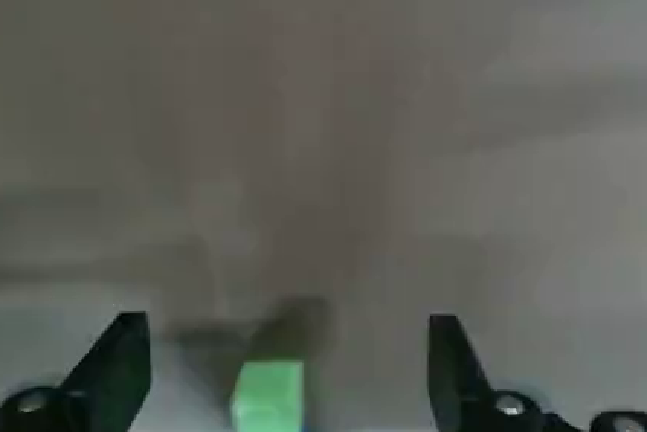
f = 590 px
Find the offset of the green cube seen at (269,400) from the fingertip point, expressed in the gripper frame.
a: 0.8 centimetres left, 3.0 centimetres up and 1.8 centimetres forward
b: 0.8 centimetres left, 3.0 centimetres down and 1.8 centimetres forward
b

